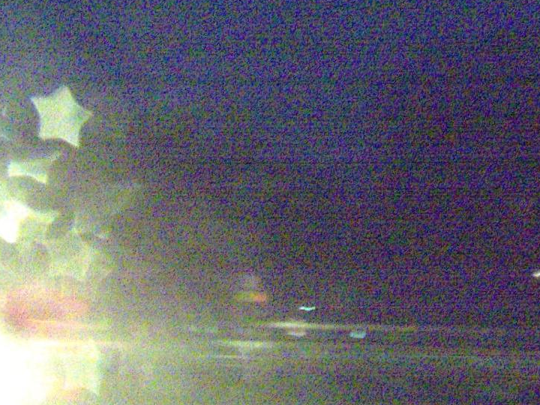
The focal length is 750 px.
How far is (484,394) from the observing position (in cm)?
1419

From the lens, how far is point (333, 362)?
15.0m

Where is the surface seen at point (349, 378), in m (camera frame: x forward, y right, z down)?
(14.80, 1.61, 3.45)

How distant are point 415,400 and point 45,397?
6.92m

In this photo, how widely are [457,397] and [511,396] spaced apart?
100cm

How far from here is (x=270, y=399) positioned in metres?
14.1

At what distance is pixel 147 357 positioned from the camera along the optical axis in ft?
56.7

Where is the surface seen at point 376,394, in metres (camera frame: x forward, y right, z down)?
(14.73, 2.15, 3.76)

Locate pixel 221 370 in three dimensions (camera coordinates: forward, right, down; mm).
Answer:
(16232, -1067, 3617)

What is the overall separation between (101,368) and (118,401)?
6565mm

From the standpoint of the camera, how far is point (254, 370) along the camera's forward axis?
15.8 m

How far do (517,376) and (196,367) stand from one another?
274 inches

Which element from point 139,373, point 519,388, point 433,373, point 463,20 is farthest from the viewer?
point 139,373

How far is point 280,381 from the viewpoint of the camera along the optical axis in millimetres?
16754

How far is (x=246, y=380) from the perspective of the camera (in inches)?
660

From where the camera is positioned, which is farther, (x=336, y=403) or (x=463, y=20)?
(x=336, y=403)

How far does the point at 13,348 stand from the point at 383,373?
33.1ft

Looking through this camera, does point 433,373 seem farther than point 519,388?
Yes

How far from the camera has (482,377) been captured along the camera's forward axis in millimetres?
13604

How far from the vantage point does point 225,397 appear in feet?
47.8

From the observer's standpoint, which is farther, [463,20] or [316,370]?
[316,370]

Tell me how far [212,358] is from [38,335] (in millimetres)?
7862

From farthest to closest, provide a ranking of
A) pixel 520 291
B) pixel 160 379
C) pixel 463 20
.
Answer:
pixel 520 291 > pixel 160 379 > pixel 463 20
